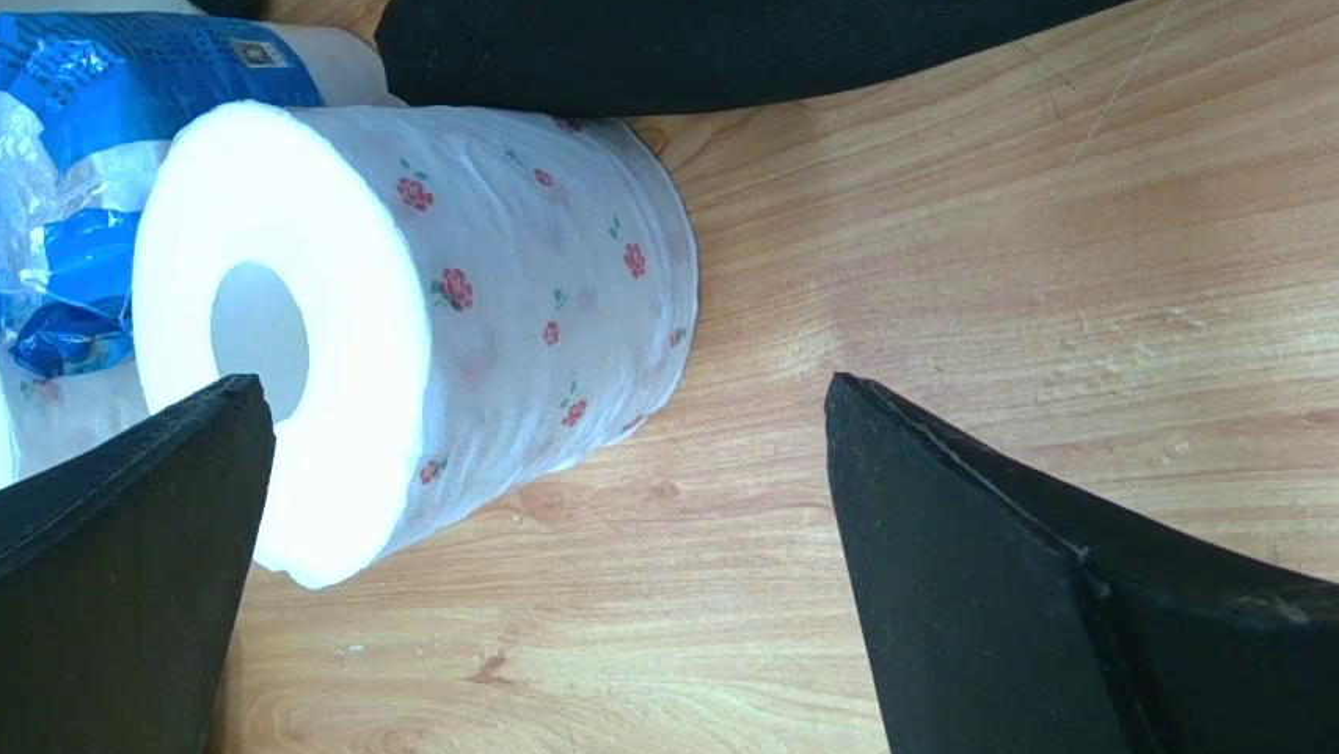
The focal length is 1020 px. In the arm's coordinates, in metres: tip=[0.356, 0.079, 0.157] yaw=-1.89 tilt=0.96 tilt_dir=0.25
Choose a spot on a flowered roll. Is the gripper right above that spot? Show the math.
Flowered roll: pixel (429, 341)
Spot straight below the gripper: (882, 289)
Error right in the image ~ -0.051 m
Error up in the image ~ -0.002 m
Image right, in the arm's axes = (cos(yaw), sin(yaw)) = (cos(-1.89), sin(-1.89)) = (-0.314, -0.949)
Image up, in the arm's axes = (-sin(yaw), cos(yaw)) = (0.949, -0.314)
Move = error right * image right + error up * image up = -0.051 * (-0.314, -0.949) + (-0.002) * (0.949, -0.314) = (0.014, 0.049) m
Target = tip + move = (0.356, 0.079) + (0.014, 0.049) = (0.370, 0.128) m
Length of the move = sqrt(0.014**2 + 0.049**2) = 0.051 m
Lined up (within 0.02 m)? 0.051 >= 0.02, so no
